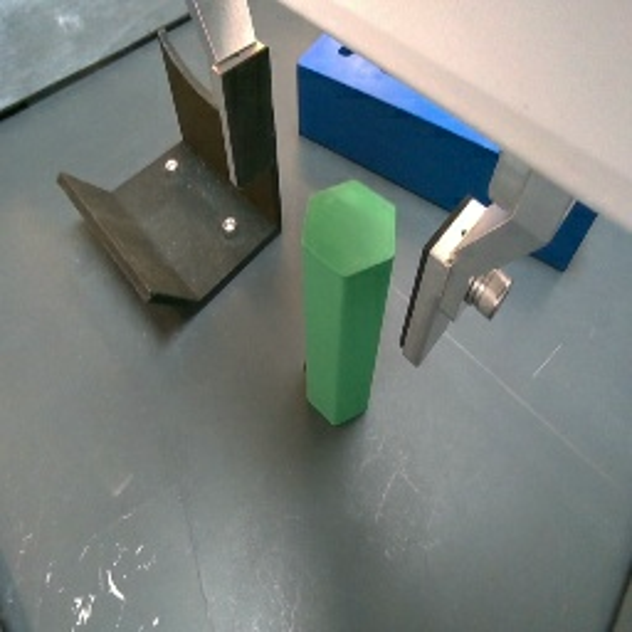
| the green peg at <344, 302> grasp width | 3 cm |
